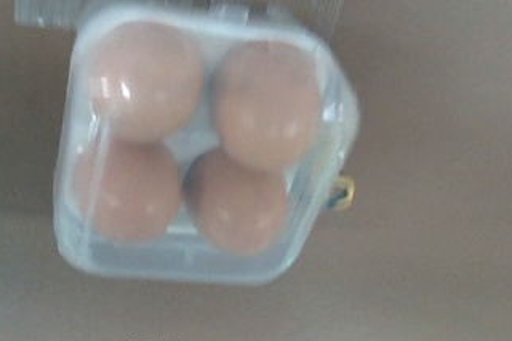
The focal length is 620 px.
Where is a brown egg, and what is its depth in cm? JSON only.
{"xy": [239, 205], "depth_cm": 24.5}
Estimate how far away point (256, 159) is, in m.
0.234
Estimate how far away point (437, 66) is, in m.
0.291
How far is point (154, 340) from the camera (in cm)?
35.5
